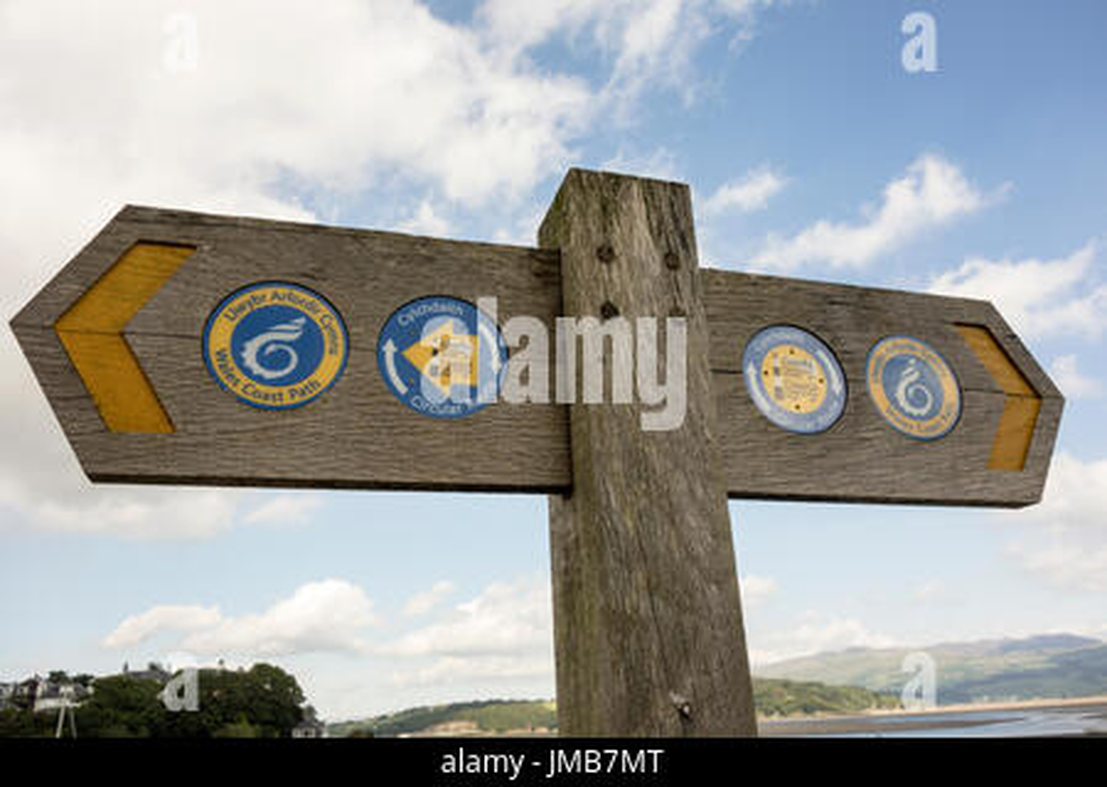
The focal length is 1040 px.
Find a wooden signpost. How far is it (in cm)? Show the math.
Location: (618, 488)
Endpoints: (13, 325), (1039, 480)
Apparent size = √((1039 − 13)² + (480 − 325)²) = 1038 px
Actual size ≈ 55.5 cm
Distance from the camera = focal length × actual size ÷ apparent size = 1040 × 55.5 ÷ 1038 = 55.6 cm
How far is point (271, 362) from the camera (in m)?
0.540
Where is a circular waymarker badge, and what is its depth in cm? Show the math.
Location: (276, 345)
Endpoints: (202, 340), (348, 352)
Apparent size = √((348 − 202)² + (352 − 340)²) = 146 px
Actual size ≈ 7.6 cm
Distance from the camera = focal length × actual size ÷ apparent size = 1040 × 7.6 ÷ 146 = 54.1 cm
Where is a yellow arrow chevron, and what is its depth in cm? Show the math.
Location: (109, 343)
Endpoints: (109, 429), (131, 247)
Apparent size = √((131 − 109)² + (429 − 247)²) = 183 px
Actual size ≈ 9.3 cm
Distance from the camera = focal length × actual size ÷ apparent size = 1040 × 9.3 ÷ 183 = 52.9 cm
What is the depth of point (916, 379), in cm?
65.9
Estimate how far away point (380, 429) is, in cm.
54.3
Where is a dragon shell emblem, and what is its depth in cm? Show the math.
Location: (913, 387)
Endpoints: (879, 343), (945, 434)
Apparent size = √((945 − 879)² + (434 − 343)²) = 112 px
Actual size ≈ 7.1 cm
Distance from the camera = focal length × actual size ÷ apparent size = 1040 × 7.1 ÷ 112 = 65.9 cm
